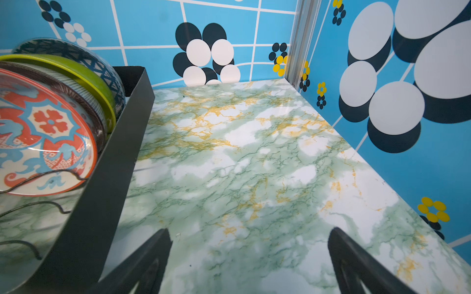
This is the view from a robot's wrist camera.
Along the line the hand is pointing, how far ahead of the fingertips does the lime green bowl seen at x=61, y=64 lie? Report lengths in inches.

roughly 5.0 in

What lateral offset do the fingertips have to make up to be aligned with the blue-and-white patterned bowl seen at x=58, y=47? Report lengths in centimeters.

22.2 cm left

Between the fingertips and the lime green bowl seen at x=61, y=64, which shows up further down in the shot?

the fingertips

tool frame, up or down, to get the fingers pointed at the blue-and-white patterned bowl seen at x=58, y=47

up

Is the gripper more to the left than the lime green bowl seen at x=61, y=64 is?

no

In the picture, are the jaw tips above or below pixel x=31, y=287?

above

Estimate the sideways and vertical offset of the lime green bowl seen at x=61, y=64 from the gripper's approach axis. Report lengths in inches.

7.7 in left, then 3.2 in up

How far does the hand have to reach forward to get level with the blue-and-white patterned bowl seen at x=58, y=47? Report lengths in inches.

roughly 6.1 in

